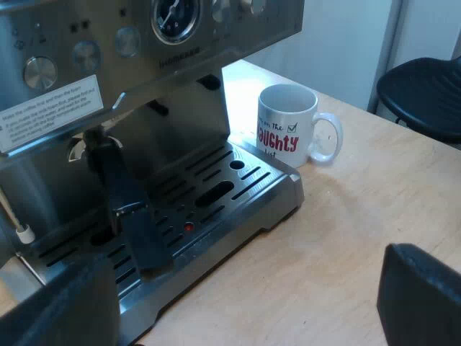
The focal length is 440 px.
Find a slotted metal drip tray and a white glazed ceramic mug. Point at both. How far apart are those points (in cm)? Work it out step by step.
Slotted metal drip tray: pixel (199, 192), depth ≈ 49.7 cm
White glazed ceramic mug: pixel (289, 117), depth ≈ 55.6 cm
Difference in the image plane ≈ 14.5 cm
Depth difference = 55.6 - 49.7 = 5.9 cm
Total distance = √(difference in the image plane² + depth difference²) = √(14.5² + 5.9²) = 15.7 cm
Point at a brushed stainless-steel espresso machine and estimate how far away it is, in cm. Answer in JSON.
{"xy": [122, 167], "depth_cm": 30.4}
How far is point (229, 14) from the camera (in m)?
0.337
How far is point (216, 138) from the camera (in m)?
0.571
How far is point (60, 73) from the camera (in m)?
0.257
